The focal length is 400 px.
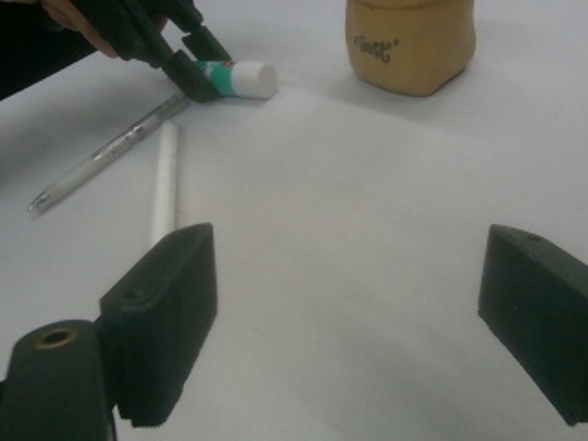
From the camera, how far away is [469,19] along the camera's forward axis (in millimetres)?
237

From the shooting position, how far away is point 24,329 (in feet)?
0.696

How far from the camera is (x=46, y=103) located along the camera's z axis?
408 mm

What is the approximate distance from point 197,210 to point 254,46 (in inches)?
8.35

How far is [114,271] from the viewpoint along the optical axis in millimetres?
224

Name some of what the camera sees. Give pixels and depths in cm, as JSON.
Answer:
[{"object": "pen", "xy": [105, 153], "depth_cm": 30.0}, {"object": "glue stick", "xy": [239, 79], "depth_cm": 29.9}, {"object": "marker", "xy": [166, 184], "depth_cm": 25.4}, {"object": "cup", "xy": [410, 43], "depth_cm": 23.3}]

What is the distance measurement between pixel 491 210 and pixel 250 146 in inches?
6.18

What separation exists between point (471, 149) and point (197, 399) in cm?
18.4

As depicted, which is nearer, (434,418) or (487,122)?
(434,418)

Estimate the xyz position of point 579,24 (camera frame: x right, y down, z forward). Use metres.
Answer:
(0.202, -0.139, 0.271)

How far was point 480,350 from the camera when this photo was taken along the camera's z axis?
0.145 meters

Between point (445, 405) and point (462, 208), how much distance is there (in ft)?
0.307

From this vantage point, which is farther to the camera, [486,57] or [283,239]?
[486,57]

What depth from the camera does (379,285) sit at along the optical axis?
0.573ft

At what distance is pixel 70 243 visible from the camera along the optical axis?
0.251 m

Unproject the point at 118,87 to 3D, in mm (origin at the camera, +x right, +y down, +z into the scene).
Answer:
(-169, -129, 392)

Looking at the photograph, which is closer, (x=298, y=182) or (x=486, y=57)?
(x=298, y=182)

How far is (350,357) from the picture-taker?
15.7 centimetres
